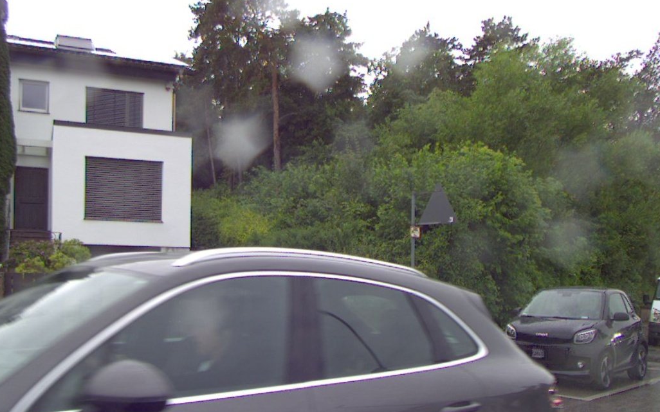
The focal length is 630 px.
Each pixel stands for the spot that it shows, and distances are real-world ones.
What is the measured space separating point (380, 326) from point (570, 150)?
2165 centimetres

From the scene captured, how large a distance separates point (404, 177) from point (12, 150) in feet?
41.7

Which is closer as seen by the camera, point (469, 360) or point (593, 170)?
point (469, 360)

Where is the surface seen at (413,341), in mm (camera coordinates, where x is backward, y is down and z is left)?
(-2833, 585, -369)

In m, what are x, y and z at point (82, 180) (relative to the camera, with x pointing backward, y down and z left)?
(-18.05, -0.72, 7.22)

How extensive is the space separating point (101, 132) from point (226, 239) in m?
5.12

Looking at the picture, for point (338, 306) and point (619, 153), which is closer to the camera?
point (338, 306)

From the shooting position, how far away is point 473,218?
1494 centimetres

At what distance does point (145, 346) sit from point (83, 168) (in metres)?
15.9

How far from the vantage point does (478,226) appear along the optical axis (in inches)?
571

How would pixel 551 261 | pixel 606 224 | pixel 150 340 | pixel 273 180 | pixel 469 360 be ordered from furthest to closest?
pixel 273 180 → pixel 606 224 → pixel 551 261 → pixel 150 340 → pixel 469 360

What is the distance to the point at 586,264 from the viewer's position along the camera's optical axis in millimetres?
20676

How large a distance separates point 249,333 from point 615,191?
28.2 m

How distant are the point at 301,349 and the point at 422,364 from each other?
72cm

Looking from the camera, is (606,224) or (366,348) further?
(606,224)

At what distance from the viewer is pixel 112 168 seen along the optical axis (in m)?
18.4

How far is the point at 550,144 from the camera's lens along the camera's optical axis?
25113 millimetres

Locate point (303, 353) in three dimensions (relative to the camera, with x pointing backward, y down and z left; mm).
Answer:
(-3097, 702, 132)

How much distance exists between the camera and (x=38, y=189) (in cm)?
2018

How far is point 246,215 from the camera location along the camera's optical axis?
822 inches

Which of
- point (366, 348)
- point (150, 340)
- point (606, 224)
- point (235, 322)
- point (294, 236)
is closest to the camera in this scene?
point (235, 322)

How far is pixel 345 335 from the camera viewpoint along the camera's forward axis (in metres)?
3.04

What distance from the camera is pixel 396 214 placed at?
49.3 feet
